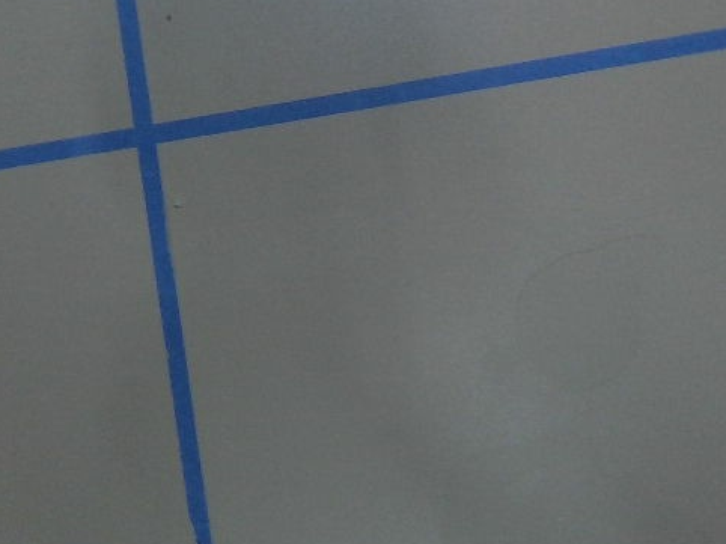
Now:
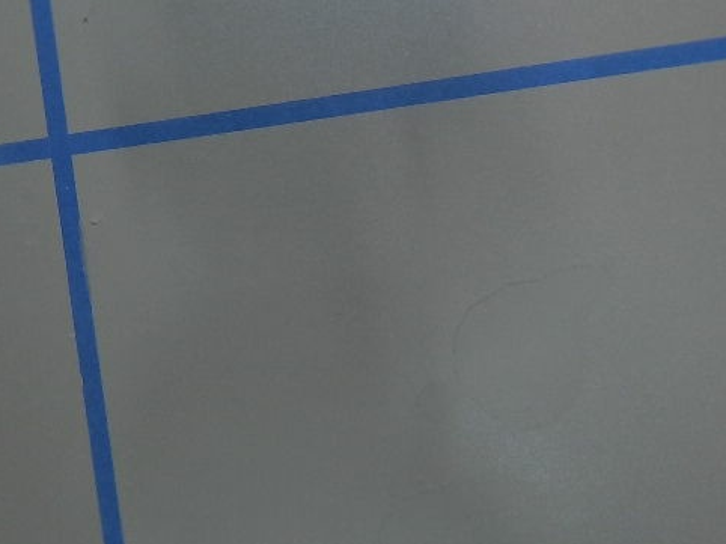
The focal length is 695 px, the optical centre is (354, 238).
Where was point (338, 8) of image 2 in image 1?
[402, 4]
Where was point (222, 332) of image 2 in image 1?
[298, 305]
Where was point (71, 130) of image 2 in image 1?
[155, 120]
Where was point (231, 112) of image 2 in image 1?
[304, 101]
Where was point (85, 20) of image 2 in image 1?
[167, 18]
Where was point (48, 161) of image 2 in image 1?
[134, 150]
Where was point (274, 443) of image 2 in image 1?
[349, 407]
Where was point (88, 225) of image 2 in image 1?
[172, 208]
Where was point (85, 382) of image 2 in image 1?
[170, 354]
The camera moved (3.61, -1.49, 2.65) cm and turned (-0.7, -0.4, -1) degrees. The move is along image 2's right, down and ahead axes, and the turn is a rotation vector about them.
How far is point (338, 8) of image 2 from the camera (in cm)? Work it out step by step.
Match in image 1: (402, 4)
Lens distortion: small
Without the rotation = (402, 4) rotated by (0.7, 0.4, 1) degrees = (411, -5)
Shift in x = 411 - 338 = 73 px
Pixels from centre = 411 - 354 = 57 px
Depth = (focal length * move right - pixels from centre * move ahead) / shift = (695 * 3.61 - 57 * 2.65) / 73 = (2508.95 - 151.05) / 73 = 2357.9 / 73 = 32.3 cm
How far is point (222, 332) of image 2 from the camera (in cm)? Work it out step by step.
Match in image 1: (298, 305)
Lens distortion: small
Without the rotation = (298, 305) rotated by (0.7, 0.4, 1) degrees = (302, 295)
Shift in x = 302 - 222 = 80 px
Pixels from centre = 302 - 354 = -52 px
Depth = (focal length * move right - pixels from centre * move ahead) / shift = (695 * 3.61 - (-52) * 2.65) / 80 = (2508.95 - (-137.8)) / 80 = 2646.75 / 80 = 33.1 cm
